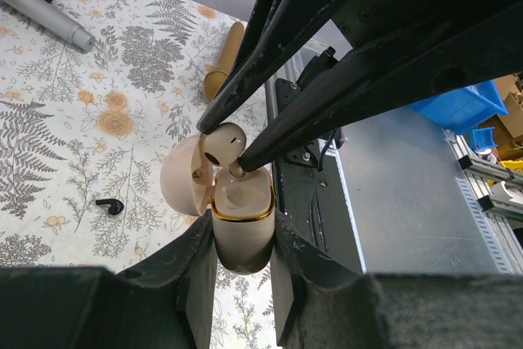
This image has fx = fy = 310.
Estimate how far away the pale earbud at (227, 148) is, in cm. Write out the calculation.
Physical size ≈ 1.4 cm
Opposite edges: (215, 130), (234, 159)
Size in the image = √((234 - 215)² + (159 - 130)²) = 35 px
Depth = focal length × physical size / size in the image = 310 × 1.4 / 35 = 12.4 cm
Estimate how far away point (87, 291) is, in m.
0.035
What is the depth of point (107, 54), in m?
0.477
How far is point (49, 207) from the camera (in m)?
0.332
